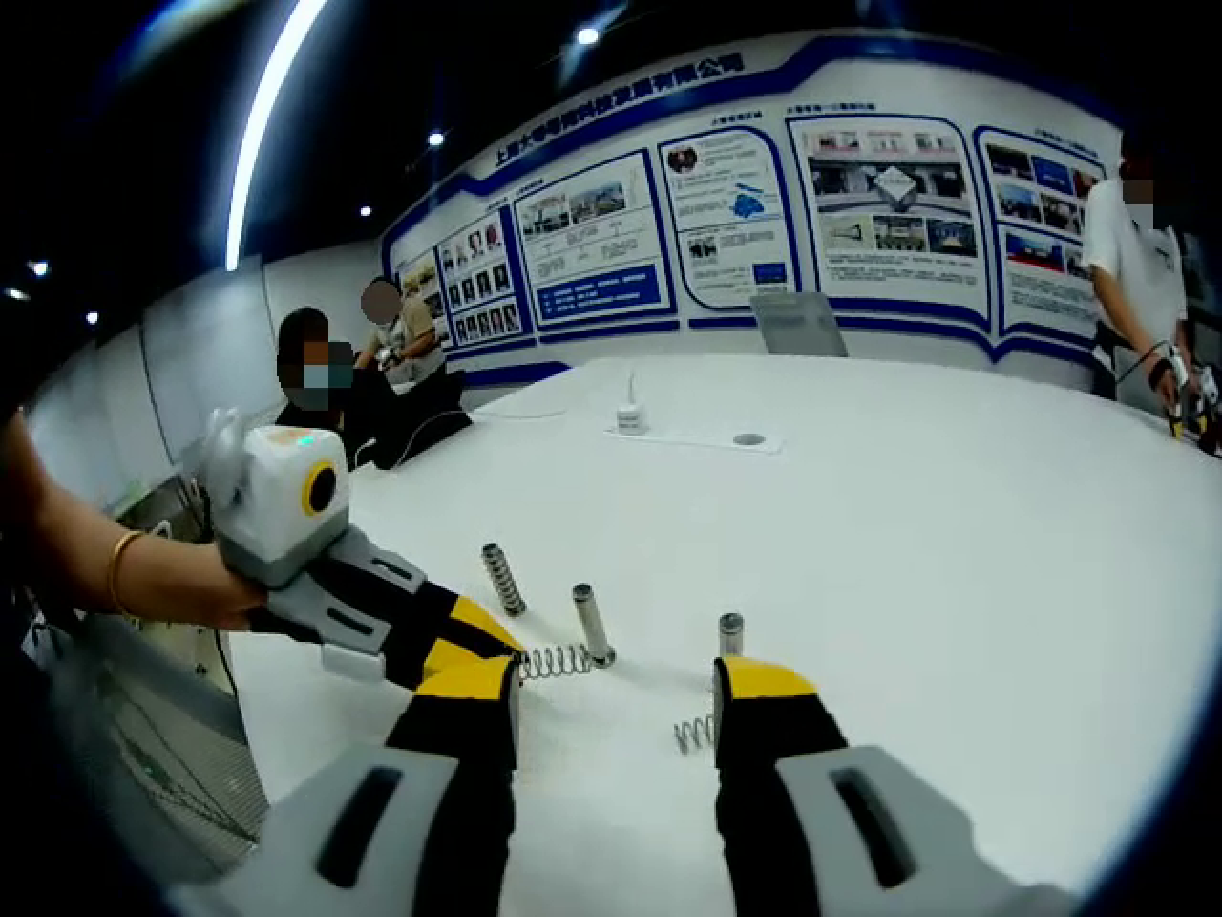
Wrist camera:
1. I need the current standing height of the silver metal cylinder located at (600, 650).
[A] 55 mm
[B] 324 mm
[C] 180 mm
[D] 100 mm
[A]
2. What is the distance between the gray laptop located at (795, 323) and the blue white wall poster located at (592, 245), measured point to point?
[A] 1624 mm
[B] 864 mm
[A]
